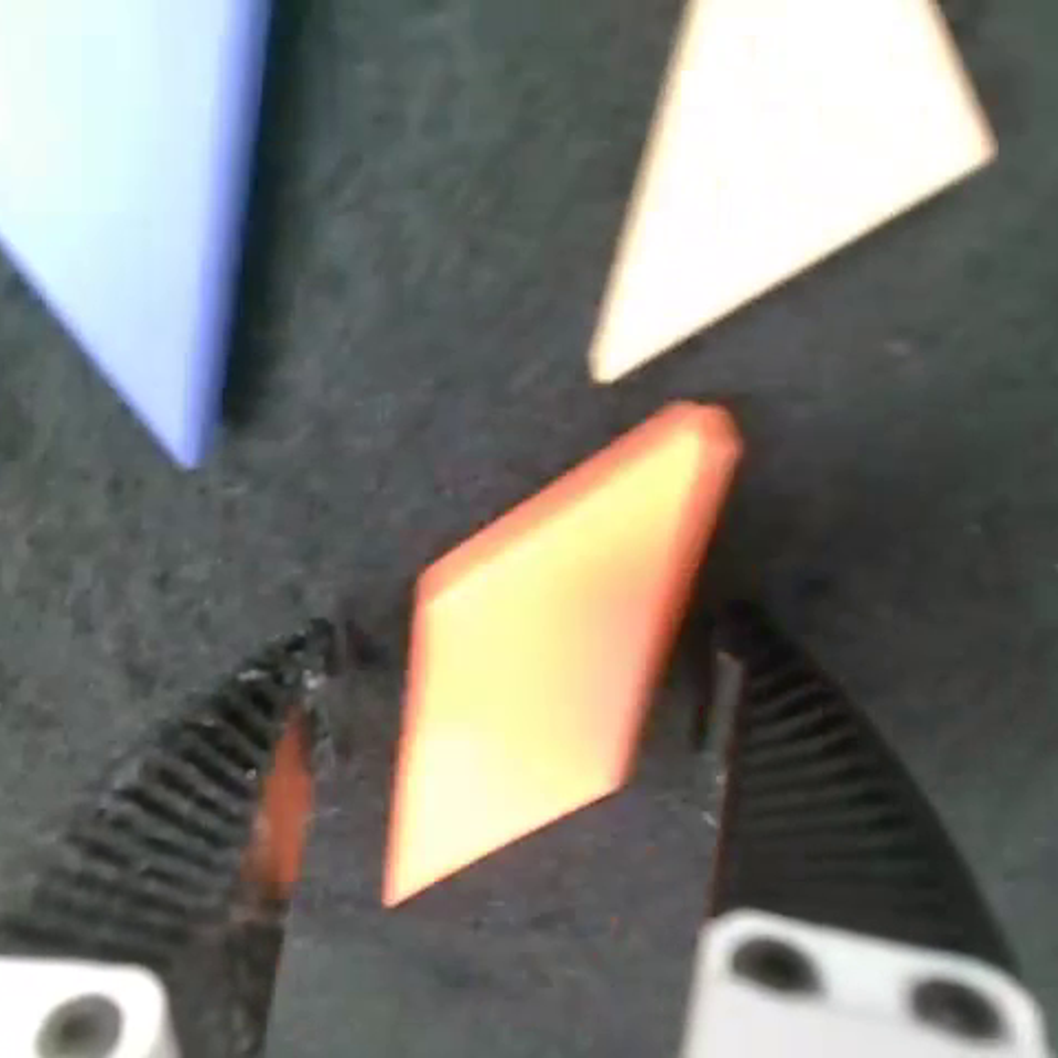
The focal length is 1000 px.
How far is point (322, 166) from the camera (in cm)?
9.2
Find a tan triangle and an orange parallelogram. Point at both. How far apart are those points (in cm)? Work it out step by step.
Tan triangle: at (814, 120), depth: about 7.9 cm
Orange parallelogram: at (549, 616), depth: about 10.7 cm
Offset in the image plane: about 4.5 cm
Depth offset = 10.7 - 7.9 = 2.8 cm
Distance = sqrt(offset in the image plane^2 + depth offset^2) = sqrt(4.5^2 + 2.8^2) = 5.3 cm
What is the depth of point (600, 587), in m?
0.104
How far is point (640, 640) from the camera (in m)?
0.107
